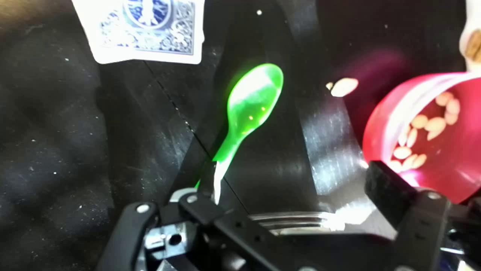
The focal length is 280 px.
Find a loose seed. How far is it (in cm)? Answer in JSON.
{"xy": [344, 87], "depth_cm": 21.6}
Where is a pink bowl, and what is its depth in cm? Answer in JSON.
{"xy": [376, 124], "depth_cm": 21.8}
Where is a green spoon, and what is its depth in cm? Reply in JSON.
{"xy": [254, 101], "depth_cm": 19.5}
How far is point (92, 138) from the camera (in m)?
0.186
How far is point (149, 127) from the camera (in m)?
0.192
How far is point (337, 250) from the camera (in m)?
0.088
